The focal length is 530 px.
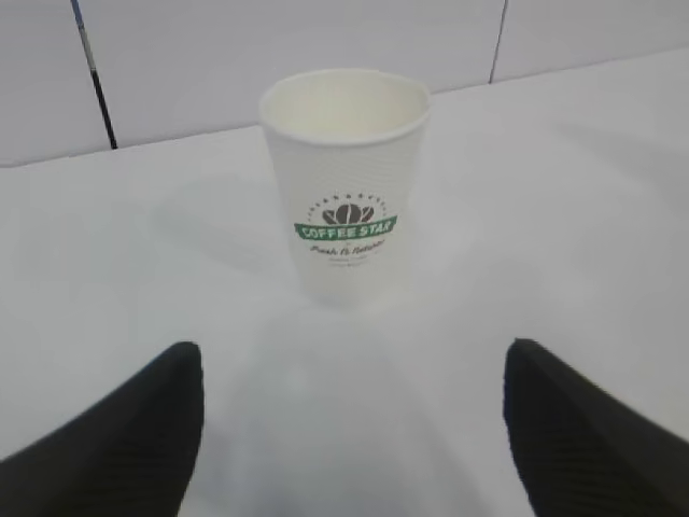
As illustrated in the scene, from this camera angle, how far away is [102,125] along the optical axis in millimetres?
448

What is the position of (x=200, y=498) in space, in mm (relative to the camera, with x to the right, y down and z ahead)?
(-60, 106, 221)

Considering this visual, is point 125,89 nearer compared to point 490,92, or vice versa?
point 125,89

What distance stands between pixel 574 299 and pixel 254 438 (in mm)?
203

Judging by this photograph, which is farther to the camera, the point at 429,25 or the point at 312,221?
the point at 429,25

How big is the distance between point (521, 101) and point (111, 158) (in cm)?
40.1

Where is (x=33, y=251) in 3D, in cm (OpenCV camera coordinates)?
(-20.2, 0.7, 34.8)

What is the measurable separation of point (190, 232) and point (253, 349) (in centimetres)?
12.0

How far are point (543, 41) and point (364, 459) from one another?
0.526 meters

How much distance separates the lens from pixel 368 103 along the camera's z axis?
297mm

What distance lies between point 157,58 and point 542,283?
1.128 feet

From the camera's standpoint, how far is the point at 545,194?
1.359 feet

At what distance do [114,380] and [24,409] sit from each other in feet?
0.133

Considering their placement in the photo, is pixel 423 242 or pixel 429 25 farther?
pixel 429 25

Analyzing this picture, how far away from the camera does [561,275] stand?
13.29 inches

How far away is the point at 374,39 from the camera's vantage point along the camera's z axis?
50.8 centimetres

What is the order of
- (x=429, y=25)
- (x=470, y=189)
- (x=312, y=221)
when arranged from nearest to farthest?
(x=312, y=221)
(x=470, y=189)
(x=429, y=25)

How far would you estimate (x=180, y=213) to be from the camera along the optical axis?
38.4 centimetres

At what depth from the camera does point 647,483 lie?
0.066 m

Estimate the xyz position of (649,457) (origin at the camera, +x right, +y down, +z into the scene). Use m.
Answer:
(0.041, 0.029, 0.071)

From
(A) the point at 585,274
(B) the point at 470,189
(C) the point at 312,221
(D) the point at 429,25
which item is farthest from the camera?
(D) the point at 429,25

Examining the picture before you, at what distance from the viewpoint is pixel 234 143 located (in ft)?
1.541

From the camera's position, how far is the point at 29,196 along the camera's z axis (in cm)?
40.0
